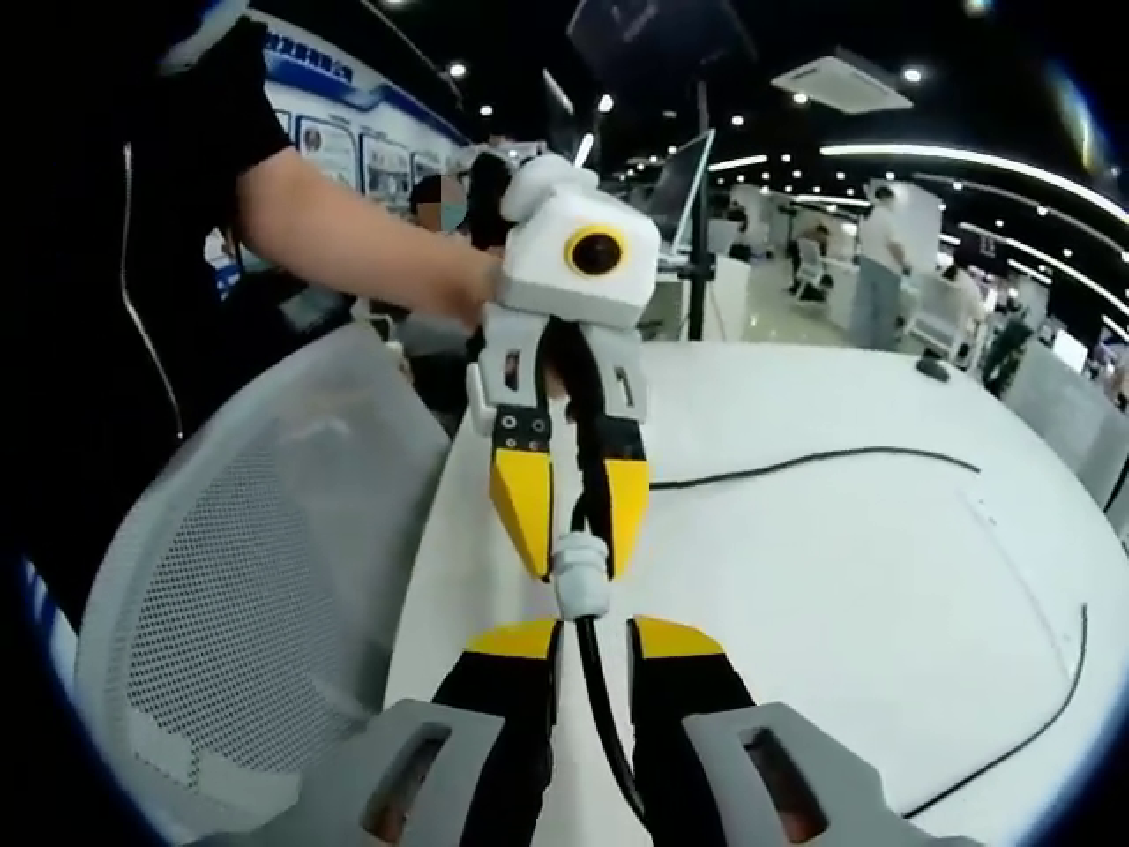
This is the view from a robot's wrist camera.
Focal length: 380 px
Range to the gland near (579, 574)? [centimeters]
12.1 cm
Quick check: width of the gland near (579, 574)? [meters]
0.019 m
